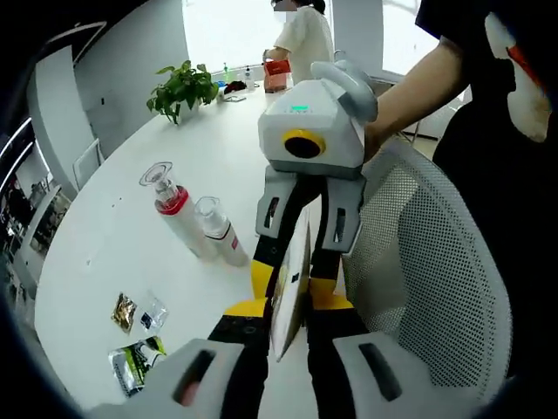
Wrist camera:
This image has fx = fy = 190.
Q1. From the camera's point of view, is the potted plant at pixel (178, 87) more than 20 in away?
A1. Yes

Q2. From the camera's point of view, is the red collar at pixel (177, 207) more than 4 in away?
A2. Yes

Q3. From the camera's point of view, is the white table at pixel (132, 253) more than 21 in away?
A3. No

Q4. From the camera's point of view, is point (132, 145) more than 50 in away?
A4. No

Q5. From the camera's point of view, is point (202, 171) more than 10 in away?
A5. Yes

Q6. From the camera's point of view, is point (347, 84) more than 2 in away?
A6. Yes

